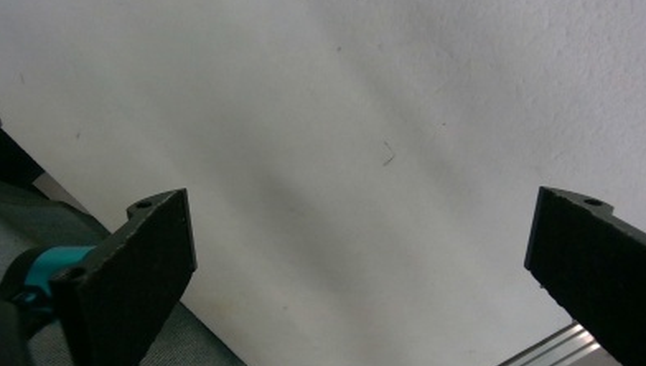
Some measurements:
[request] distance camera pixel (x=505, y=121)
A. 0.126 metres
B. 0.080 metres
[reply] A
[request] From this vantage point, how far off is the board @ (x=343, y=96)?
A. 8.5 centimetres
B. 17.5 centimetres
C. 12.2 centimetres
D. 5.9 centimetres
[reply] C
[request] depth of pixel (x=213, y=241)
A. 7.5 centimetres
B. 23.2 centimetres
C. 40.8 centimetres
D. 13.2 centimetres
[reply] D
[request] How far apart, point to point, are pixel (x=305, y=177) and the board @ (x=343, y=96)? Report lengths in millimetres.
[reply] 31 millimetres
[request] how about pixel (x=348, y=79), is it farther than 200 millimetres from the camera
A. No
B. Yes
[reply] A
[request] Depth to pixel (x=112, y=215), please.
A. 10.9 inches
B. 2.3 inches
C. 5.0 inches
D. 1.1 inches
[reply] C
